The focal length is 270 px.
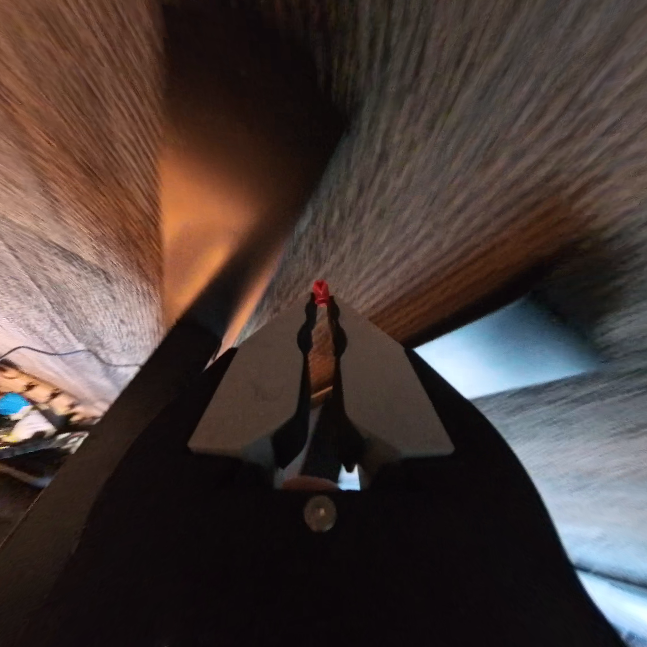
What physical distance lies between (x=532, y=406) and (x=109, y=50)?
0.36 metres

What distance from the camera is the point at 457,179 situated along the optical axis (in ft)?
0.40

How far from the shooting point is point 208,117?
0.13m

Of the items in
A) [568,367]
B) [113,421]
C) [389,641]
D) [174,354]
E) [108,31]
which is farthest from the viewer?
[174,354]

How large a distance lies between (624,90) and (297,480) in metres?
0.20

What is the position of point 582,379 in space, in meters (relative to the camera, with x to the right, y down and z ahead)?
(0.184, 0.040, 0.193)

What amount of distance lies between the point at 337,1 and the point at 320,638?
0.16 metres

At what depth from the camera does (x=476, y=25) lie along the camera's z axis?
8.6 cm

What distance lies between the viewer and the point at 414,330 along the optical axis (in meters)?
0.21

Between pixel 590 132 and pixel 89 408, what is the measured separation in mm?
2361

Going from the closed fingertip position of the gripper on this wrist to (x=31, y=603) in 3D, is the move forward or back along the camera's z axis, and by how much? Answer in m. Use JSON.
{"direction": "forward", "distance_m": 0.025}

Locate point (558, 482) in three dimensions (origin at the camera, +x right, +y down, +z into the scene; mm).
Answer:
(296, 201, 342)

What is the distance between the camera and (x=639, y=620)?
0.80 metres

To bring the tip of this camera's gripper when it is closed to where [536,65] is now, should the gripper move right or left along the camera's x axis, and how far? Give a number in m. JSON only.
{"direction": "right", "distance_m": 0.070}

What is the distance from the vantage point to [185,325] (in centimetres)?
29.1

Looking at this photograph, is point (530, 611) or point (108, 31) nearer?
point (530, 611)

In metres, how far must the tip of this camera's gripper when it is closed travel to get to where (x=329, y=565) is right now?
0.12

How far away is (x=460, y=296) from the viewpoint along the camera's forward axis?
17.0 cm

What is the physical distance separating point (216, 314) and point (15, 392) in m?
2.49

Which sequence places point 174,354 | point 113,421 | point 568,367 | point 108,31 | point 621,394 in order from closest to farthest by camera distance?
point 108,31
point 568,367
point 621,394
point 113,421
point 174,354

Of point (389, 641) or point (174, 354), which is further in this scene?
point (174, 354)

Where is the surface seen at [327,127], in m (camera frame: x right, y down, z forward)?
(0.002, -0.085, 0.117)

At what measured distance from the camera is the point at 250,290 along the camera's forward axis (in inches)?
8.57

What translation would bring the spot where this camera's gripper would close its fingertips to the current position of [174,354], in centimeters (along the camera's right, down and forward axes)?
(-15.3, 4.7, 12.6)

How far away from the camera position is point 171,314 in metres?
0.29

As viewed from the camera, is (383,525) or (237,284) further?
(237,284)

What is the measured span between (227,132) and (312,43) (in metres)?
0.05
